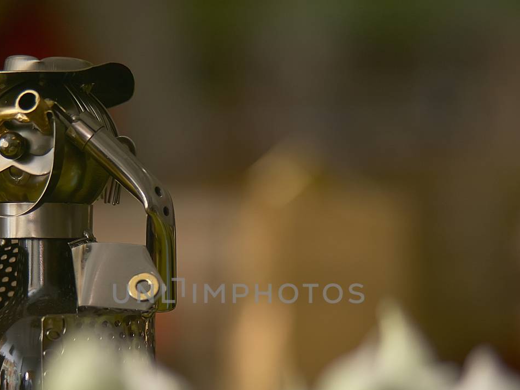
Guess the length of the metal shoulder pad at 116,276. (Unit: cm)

About 4.5 cm.

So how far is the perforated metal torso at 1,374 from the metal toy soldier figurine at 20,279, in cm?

The distance is about 5.2 cm.

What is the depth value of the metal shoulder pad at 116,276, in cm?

Roughly 61.8 cm.

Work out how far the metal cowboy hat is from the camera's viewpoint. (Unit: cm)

62.6 cm, roughly.

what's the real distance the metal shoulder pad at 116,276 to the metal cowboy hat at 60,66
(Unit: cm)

Estimated: 10.6 cm.

